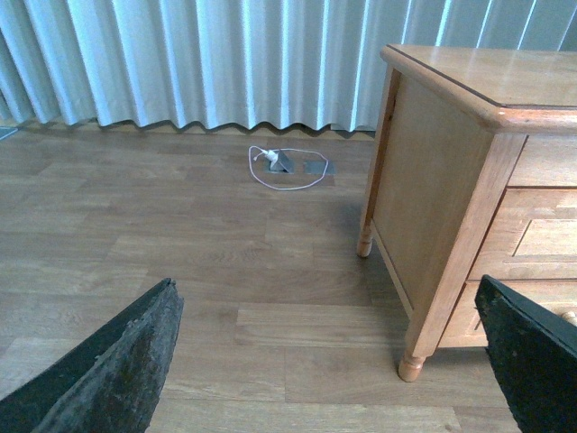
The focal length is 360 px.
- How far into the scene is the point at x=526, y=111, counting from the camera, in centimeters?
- Approx. 36.0 centimeters.
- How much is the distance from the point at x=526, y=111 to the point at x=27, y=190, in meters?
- Approx. 1.439 meters.
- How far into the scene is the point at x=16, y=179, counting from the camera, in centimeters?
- Approx. 130.3 centimeters.
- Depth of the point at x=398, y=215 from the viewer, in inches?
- Approx. 27.6 inches.
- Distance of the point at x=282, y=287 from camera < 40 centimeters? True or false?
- False.
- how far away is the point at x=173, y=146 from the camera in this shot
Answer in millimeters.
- Approx. 1598 millimeters.
